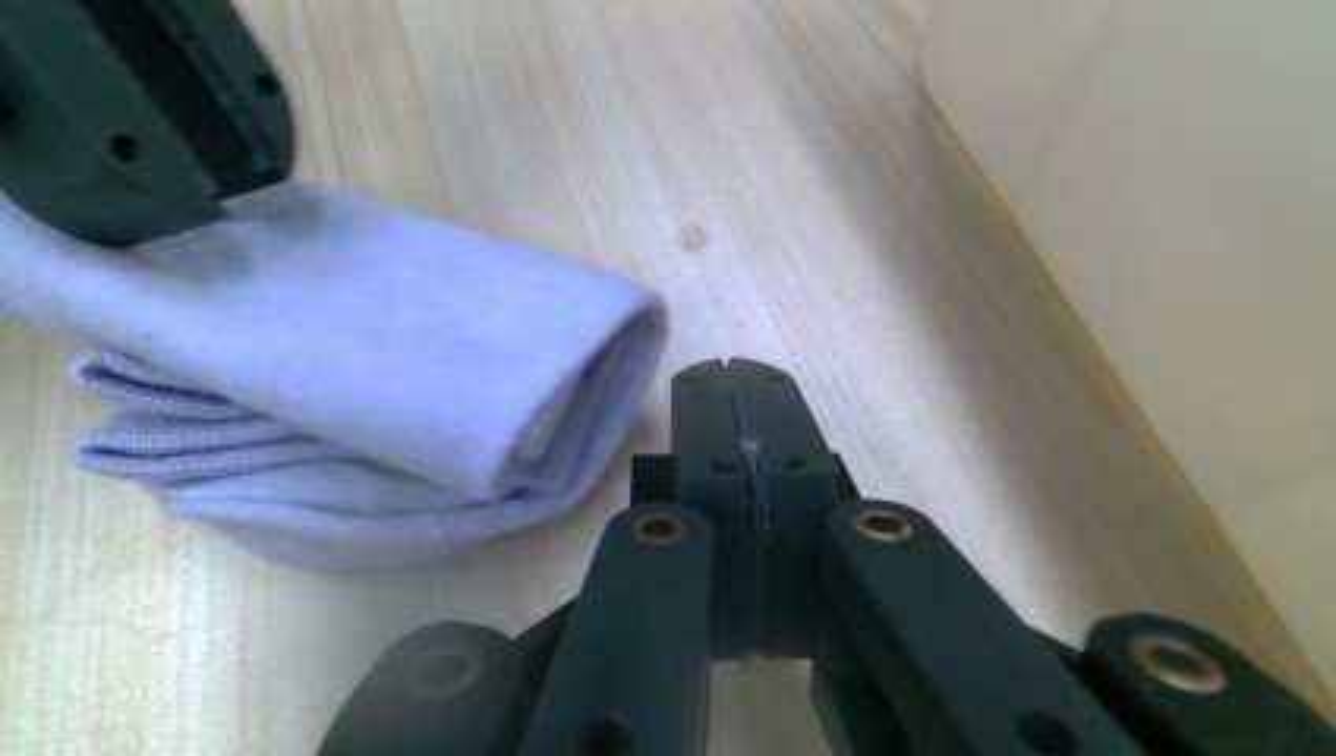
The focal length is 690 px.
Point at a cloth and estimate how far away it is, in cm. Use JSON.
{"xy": [373, 373], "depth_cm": 8.0}
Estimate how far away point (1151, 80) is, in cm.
8.8
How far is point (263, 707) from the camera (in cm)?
10.1
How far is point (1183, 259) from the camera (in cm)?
9.2
